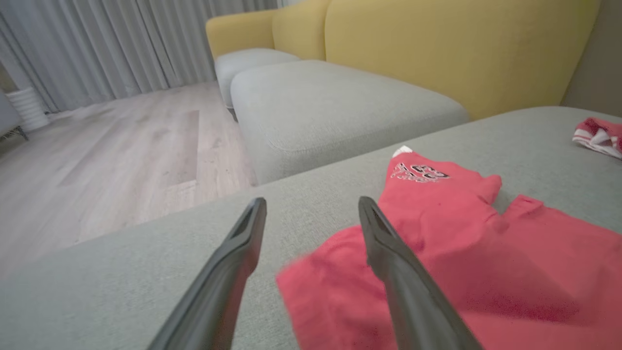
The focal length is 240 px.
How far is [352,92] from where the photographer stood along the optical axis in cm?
67.1

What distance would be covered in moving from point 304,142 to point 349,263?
37.8cm

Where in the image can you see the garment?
(461, 252)

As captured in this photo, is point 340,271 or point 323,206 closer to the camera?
point 340,271

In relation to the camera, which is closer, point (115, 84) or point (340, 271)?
point (340, 271)

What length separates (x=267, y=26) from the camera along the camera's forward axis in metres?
2.229

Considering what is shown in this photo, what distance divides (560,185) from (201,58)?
11.466ft

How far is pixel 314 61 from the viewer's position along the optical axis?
1.217 metres

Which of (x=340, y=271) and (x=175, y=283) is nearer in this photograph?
(x=340, y=271)

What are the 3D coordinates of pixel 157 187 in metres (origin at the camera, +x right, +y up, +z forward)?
(-0.691, -0.005, 1.049)

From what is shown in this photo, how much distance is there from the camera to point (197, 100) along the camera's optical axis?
2226 mm

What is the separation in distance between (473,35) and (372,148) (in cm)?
42.5

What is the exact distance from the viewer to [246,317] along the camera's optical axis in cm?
17.6

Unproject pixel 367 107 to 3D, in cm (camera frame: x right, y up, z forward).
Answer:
(13.8, 19.5, 58.8)

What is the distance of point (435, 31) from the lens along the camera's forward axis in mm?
701

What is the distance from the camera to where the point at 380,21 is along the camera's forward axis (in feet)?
2.993

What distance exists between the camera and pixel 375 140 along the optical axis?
53.6 centimetres

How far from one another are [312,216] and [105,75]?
140.34 inches
